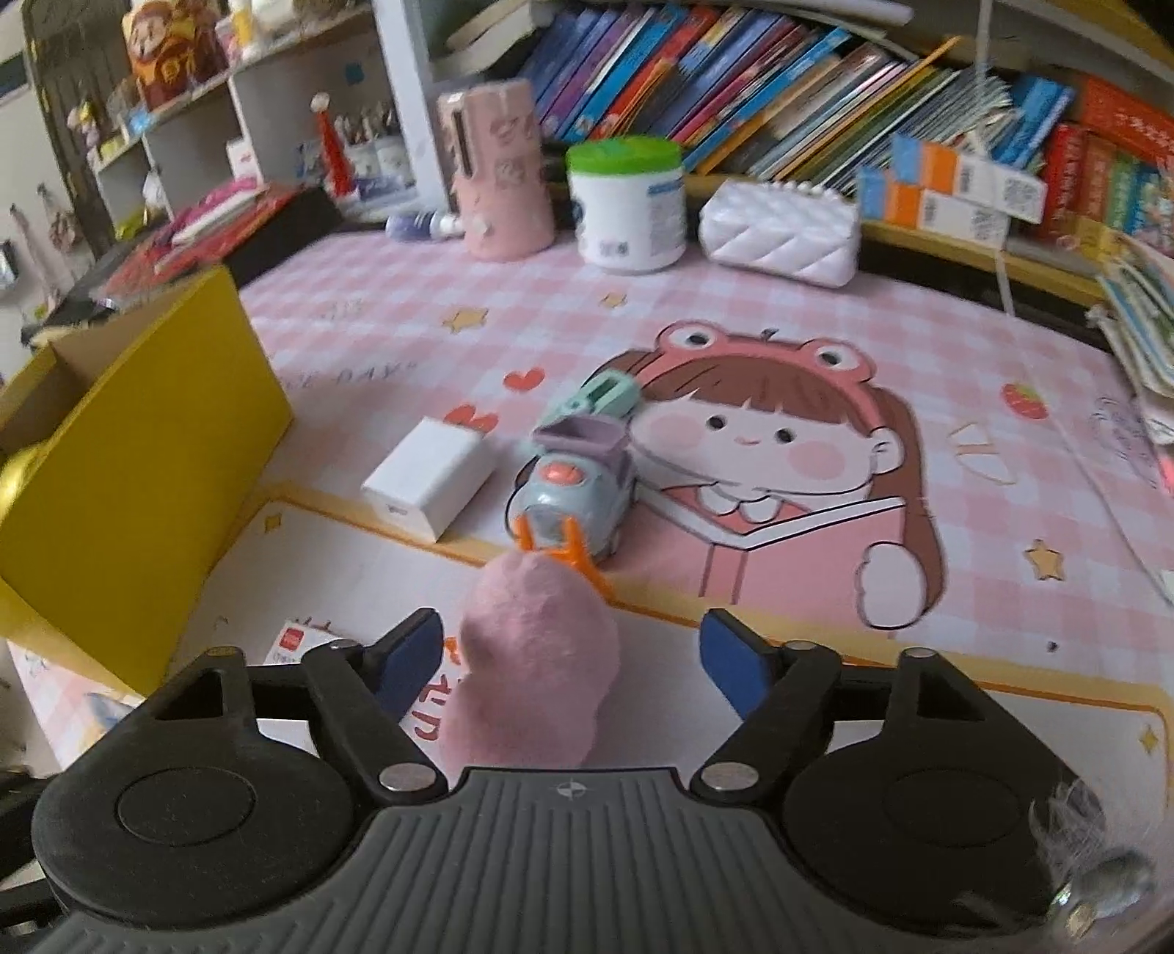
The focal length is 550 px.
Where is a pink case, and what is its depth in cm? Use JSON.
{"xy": [491, 127], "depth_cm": 38.1}
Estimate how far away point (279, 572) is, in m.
0.248
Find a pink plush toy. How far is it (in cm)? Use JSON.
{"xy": [540, 637], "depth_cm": 15.0}
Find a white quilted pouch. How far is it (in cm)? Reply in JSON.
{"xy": [789, 230], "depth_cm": 35.1}
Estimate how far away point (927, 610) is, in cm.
19.1
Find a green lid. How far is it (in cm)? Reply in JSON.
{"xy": [629, 153], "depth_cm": 36.5}
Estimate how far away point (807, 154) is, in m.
0.417
